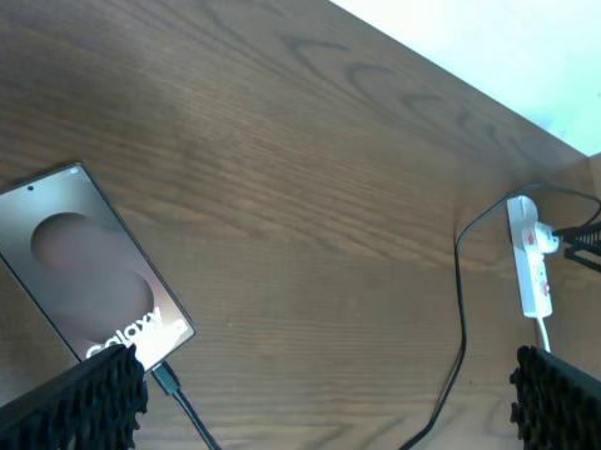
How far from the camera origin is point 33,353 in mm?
290

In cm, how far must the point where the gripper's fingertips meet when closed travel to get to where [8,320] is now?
28.0

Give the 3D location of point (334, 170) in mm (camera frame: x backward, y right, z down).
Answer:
(-482, 42, -64)

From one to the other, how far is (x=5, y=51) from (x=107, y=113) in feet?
0.25

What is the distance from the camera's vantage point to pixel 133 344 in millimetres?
317

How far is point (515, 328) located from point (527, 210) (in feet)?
0.67

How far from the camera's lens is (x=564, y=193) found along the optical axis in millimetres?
848

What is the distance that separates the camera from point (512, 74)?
69.5 centimetres

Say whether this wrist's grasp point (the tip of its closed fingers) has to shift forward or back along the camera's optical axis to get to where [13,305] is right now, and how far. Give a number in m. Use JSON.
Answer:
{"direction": "forward", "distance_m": 0.196}

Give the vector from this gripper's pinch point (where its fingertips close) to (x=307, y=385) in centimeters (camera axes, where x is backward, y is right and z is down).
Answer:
(-29.9, 0.0, 12.2)

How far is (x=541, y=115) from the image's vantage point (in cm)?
82.0

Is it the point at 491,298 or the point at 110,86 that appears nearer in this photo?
the point at 110,86

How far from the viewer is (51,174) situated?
314 millimetres

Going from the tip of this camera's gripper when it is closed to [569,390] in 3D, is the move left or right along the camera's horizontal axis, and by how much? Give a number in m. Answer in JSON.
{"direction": "right", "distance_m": 0.045}

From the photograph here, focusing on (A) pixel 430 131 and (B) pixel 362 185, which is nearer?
(B) pixel 362 185

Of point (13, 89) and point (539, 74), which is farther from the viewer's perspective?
point (539, 74)

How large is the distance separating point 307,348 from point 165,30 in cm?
34.0

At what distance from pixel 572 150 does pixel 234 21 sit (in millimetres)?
888

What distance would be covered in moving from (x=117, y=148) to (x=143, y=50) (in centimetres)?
10.3

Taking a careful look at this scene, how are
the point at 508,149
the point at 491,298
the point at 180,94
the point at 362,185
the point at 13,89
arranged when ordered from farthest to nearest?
the point at 508,149 > the point at 491,298 > the point at 362,185 > the point at 180,94 > the point at 13,89

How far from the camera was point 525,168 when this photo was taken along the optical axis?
77.1 centimetres

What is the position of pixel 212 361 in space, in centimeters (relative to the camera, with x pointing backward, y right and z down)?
(-35.2, -7.4, 11.6)

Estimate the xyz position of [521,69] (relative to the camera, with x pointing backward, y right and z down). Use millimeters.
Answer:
(-684, 391, -276)

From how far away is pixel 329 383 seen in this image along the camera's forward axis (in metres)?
0.41

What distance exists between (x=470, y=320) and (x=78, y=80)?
21.01 inches

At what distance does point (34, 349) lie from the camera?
0.29m

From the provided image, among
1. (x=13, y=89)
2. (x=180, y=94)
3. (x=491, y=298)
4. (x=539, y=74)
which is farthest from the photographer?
(x=539, y=74)
